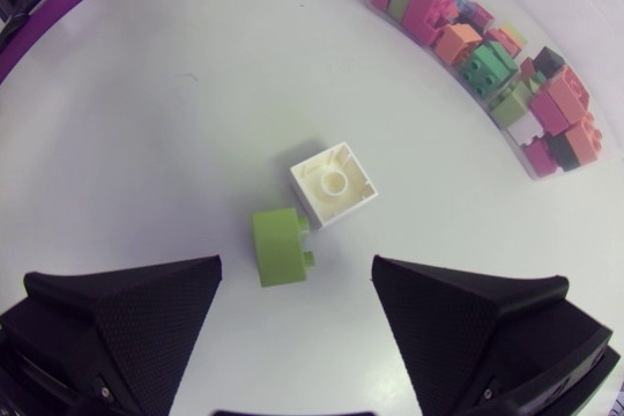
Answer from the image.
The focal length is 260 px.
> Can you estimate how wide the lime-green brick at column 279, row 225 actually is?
19 millimeters
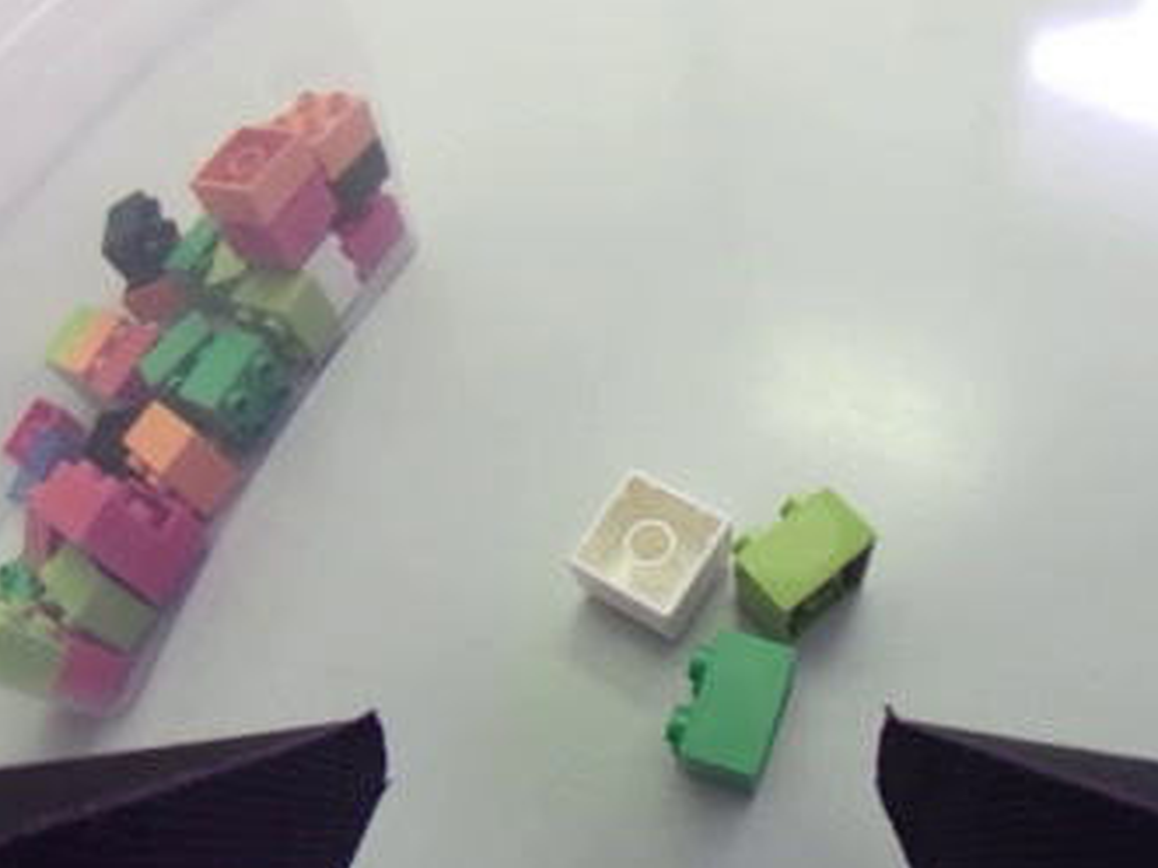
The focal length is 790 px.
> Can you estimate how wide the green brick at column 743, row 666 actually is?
20 millimeters
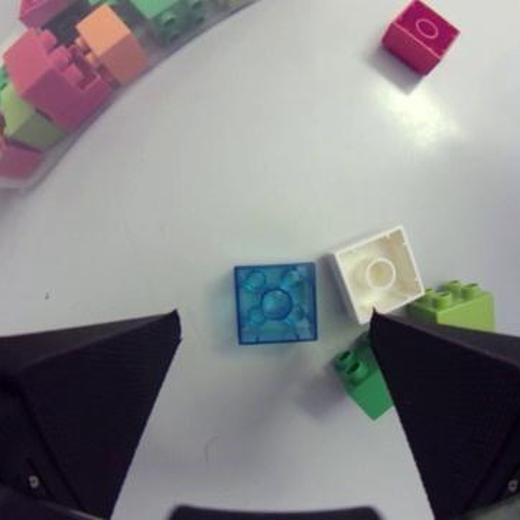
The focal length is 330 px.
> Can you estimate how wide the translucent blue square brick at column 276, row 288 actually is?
30 millimeters
